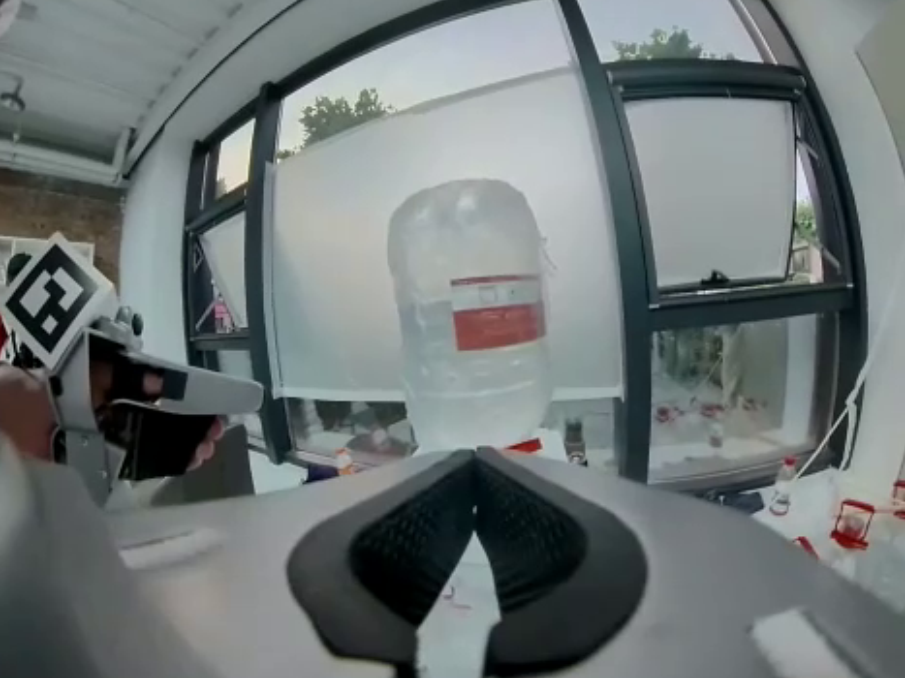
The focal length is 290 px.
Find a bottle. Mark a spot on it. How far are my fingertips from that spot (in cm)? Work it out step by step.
Where the fingertips would meet: at (452, 451), depth ≈ 10.7 cm
Bottle: at (464, 241), depth ≈ 37.8 cm
Forward = object depth − fingertip depth = 37.8 − 10.7 = 27.1 cm
Right of the fingertips ≈ -0.2 cm
Down from the fingertips ≈ -14.8 cm
Total distance = √(forward² + right² + down²) = √(27.1² + (-0.2)² + (-14.8)²) = 30.9 cm
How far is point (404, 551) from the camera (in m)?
0.069
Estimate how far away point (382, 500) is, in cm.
7.0
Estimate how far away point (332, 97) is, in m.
1.260
